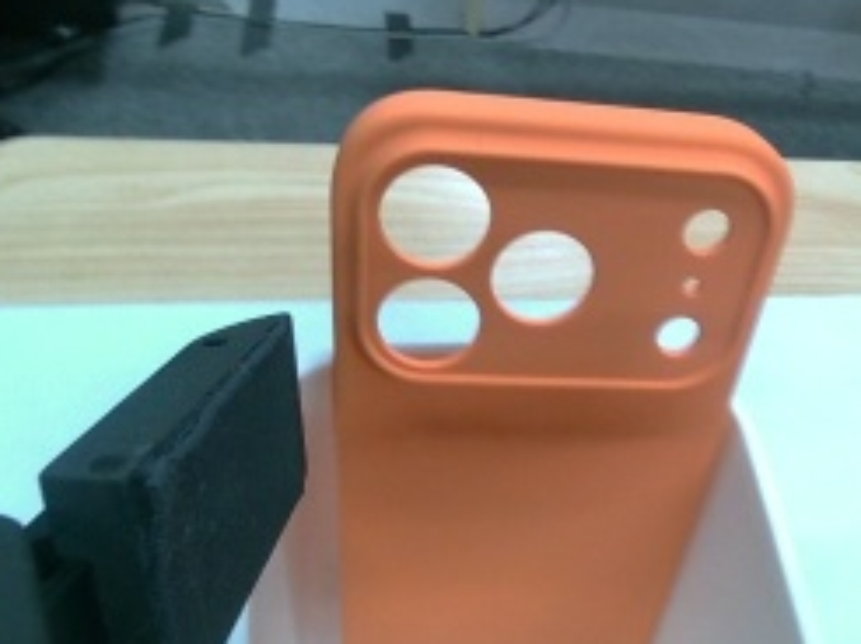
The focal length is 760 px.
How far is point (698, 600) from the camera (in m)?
0.168
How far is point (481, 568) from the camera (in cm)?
16.9
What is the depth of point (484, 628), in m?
0.181
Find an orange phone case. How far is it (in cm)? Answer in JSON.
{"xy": [530, 446], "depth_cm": 14.9}
